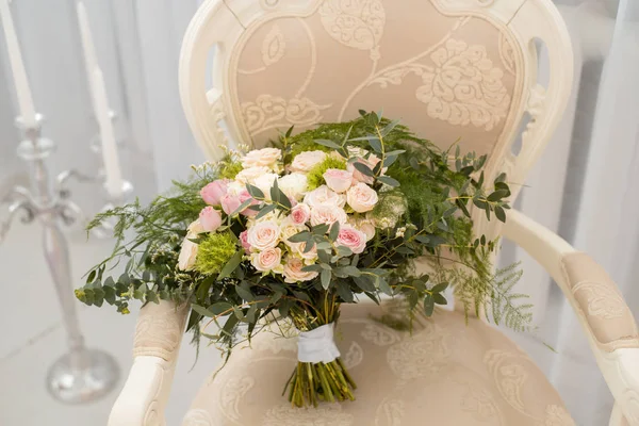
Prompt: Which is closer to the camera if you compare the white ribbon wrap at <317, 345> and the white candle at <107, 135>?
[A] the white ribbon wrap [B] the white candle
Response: [A] the white ribbon wrap

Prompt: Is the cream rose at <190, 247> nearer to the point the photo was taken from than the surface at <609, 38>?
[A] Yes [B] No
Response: [A] Yes

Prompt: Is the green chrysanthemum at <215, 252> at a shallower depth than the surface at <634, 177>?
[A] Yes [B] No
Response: [A] Yes

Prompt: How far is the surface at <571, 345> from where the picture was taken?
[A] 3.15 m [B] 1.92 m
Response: [B] 1.92 m

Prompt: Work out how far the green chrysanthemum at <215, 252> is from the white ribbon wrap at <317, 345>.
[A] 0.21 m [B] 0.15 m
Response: [A] 0.21 m

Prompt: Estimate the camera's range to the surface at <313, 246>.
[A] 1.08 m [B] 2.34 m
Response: [A] 1.08 m

